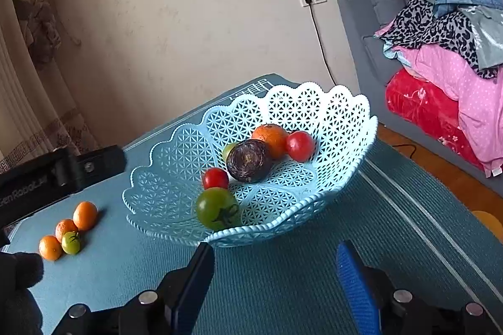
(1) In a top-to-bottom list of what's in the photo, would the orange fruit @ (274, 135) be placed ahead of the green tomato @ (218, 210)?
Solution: yes
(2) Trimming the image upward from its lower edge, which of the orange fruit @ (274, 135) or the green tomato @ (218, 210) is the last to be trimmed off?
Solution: the orange fruit
